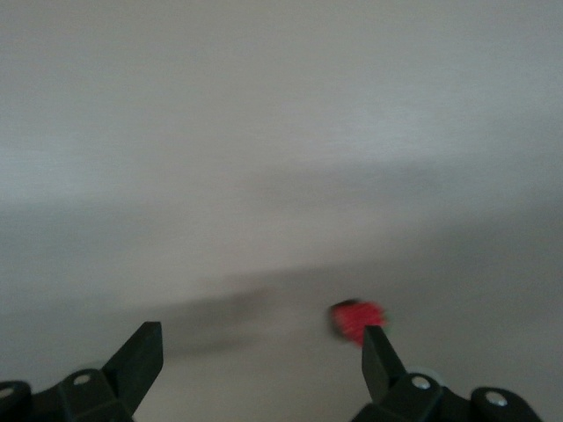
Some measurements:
Laterally, the strawberry @ (356, 319) lies away from the gripper tips by 2.3 inches right.
From the look of it, the strawberry @ (356, 319) is 9.1 inches from the camera.
